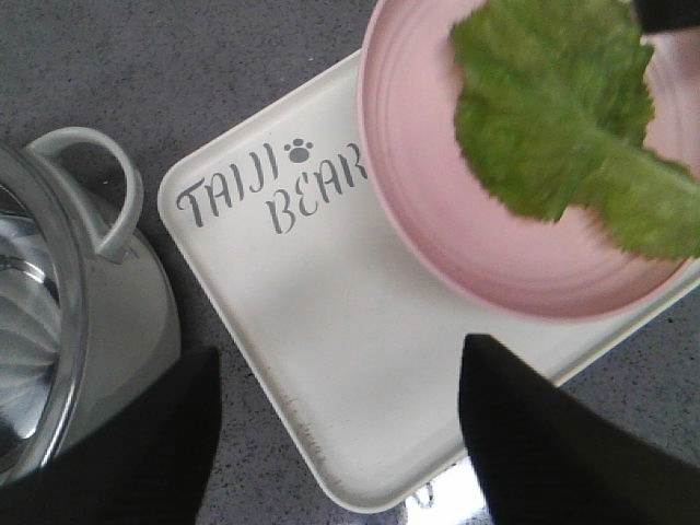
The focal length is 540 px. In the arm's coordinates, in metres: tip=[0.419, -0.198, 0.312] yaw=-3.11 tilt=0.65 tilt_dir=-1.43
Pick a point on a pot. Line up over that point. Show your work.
Pot: pixel (91, 328)
Going straight down, the gripper lands at: (358, 384)
Offset right in the picture ≈ -0.114 m
Offset up in the picture ≈ 0.022 m
Picture right, in the arm's axes = (cos(yaw), sin(yaw)) = (cos(-3.11), sin(-3.11)) = (-1.000, -0.032)
Picture up, in the arm's axes = (-sin(yaw), cos(yaw)) = (0.032, -1.000)
Move = offset right × picture right + offset up × picture up = -0.114 × (-1.000, -0.032) + 0.022 × (0.032, -1.000) = (0.115, -0.018) m
New position = tip + move = (0.419, -0.198) + (0.115, -0.018) = (0.534, -0.216) m
Length of the move = √(0.115² + (-0.018)²) = 0.116 m
Already lined up (within 0.02 m)? 0.116 ≥ 0.02, so no
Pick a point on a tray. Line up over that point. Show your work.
Tray: pixel (348, 333)
Going straight down, the gripper lands at: (358, 384)
Offset right in the picture ≈ -0.006 m
Offset up in the picture ≈ 0.032 m
Picture right, in the arm's axes = (cos(yaw), sin(yaw)) = (cos(-3.11), sin(-3.11)) = (-1.000, -0.032)
Picture up, in the arm's axes = (-sin(yaw), cos(yaw)) = (0.032, -1.000)
Move = offset right × picture right + offset up × picture up = -0.006 × (-1.000, -0.032) + 0.032 × (0.032, -1.000) = (0.007, -0.032) m
New position = tip + move = (0.419, -0.198) + (0.007, -0.032) = (0.426, -0.230) m
Length of the move = √(0.007² + (-0.032)²) = 0.033 m
Already lined up (within 0.02 m)? 0.033 ≥ 0.02, so no
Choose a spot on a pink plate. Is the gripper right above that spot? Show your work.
Pink plate: pixel (560, 270)
Going straight down, the gripper lands at: (358, 384)
Offset right in the picture ≈ 0.104 m
Offset up in the picture ≈ 0.056 m
Picture right, in the arm's axes = (cos(yaw), sin(yaw)) = (cos(-3.11), sin(-3.11)) = (-1.000, -0.032)
Picture up, in the arm's axes = (-sin(yaw), cos(yaw)) = (0.032, -1.000)
Move = offset right × picture right + offset up × picture up = 0.104 × (-1.000, -0.032) + 0.056 × (0.032, -1.000) = (-0.102, -0.059) m
New position = tip + move = (0.419, -0.198) + (-0.102, -0.059) = (0.317, -0.257) m
Length of the move = √((-0.102)² + (-0.059)²) = 0.118 m
Lined up (within 0.02 m)? 0.118 ≥ 0.02, so no
